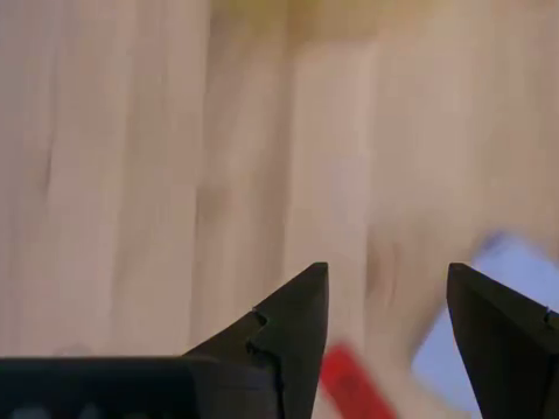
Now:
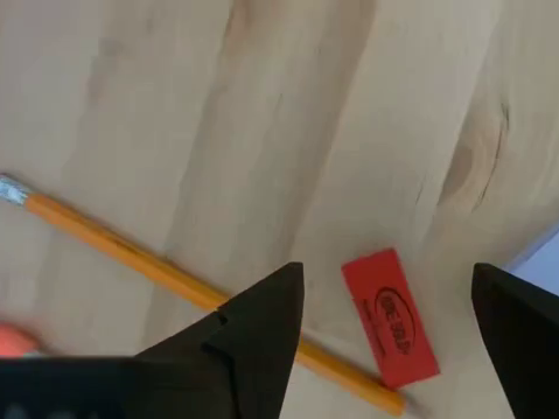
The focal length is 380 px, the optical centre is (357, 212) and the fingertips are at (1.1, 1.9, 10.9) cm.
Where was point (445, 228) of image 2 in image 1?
[374, 318]
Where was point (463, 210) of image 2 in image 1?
[383, 302]
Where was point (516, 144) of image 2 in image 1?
[406, 246]
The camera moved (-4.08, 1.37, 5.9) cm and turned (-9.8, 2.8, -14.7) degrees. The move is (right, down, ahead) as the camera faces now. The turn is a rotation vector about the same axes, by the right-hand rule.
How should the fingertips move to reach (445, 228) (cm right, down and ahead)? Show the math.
Match in image 1: (374, 318)
Lens distortion: small
With the camera's turn undone = (374, 318) rotated by (9.8, -2.8, 14.7) degrees = (337, 250)
Parallax in x = 337 − 445 = -108 px
Pixels from centre = 337 − 357 = -20 px
Depth = (focal length × move right − pixels from centre × move ahead) / parallax = (380 × (-4.08) − (-20) × 5.9) / (-108) = (-1550.4 − (-118)) / (-108) = -1432.4 / (-108) = 13.3 cm
Right of the camera = (x − centre x) × depth / focal length = (445 − 357) × 13.3 / 380 = 3.1 cm
Down from the camera = (y − centre y) × depth / focal length = (228 − 212) × 13.3 / 380 = 0.6 cm
Offset = (right, down, depth) − fingertips = (3.1, 0.6, 13.3) − (1.1, 1.9, 10.9) = (2.0, -1.3, 2.4) cm
If I closed now, would that point be between the fingertips? no
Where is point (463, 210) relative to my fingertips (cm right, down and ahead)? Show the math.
Match in image 1: (383, 302)
Lens distortion: small
With the camera's turn undone = (383, 302) rotated by (9.8, -2.8, 14.7) degrees = (349, 237)
Parallax in x = 349 − 463 = -114 px
Pixels from centre = 349 − 357 = -8 px
Depth = (focal length × move right − pixels from centre × move ahead) / parallax = (380 × (-4.08) − (-8) × 5.9) / (-114) = (-1550.4 − (-47.2)) / (-114) = -1503.2 / (-114) = 13.2 cm
Right of the camera = (x − centre x) × depth / focal length = (463 − 357) × 13.2 / 380 = 3.7 cm
Down from the camera = (y − centre y) × depth / focal length = (210 − 212) × 13.2 / 380 = -0.1 cm
Offset = (right, down, depth) − fingertips = (3.7, -0.1, 13.2) − (1.1, 1.9, 10.9) = (2.6, -2.0, 2.3) cm
If I closed now, would that point be between the fingertips? no
